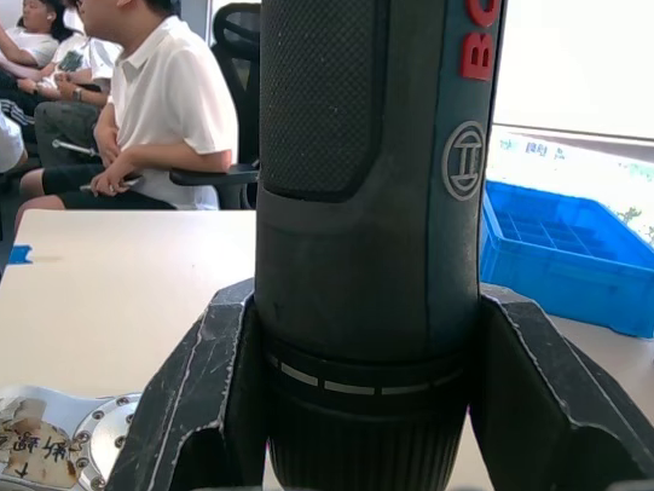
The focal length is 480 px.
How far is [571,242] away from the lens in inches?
26.74

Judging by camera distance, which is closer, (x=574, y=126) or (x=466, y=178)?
(x=466, y=178)

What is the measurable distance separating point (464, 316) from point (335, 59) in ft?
0.141

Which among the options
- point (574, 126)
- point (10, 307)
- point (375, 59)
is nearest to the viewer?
point (375, 59)

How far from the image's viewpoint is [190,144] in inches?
43.58

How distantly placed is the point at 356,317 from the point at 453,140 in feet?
0.093

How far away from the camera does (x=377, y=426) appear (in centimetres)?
7.4

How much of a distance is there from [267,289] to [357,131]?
0.094 feet

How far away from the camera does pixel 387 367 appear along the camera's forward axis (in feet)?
0.233

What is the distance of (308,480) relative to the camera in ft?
0.265

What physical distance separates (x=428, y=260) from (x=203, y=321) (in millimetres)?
36

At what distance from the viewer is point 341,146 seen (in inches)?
2.52

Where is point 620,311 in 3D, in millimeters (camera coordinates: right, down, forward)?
(321, 72, 514)

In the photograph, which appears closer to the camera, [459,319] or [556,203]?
[459,319]

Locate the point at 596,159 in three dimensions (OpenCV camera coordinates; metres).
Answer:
(0.528, -0.170, 0.916)

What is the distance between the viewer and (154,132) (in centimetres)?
111.8

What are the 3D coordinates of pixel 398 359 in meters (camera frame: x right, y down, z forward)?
(0.011, 0.017, 0.071)

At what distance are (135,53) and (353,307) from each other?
119.4 cm

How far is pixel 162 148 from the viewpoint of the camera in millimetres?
1117

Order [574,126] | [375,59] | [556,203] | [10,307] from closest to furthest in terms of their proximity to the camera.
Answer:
[375,59]
[10,307]
[556,203]
[574,126]

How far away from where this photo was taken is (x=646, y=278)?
19.48 inches

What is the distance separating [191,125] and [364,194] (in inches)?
43.59

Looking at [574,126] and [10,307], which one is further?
[574,126]
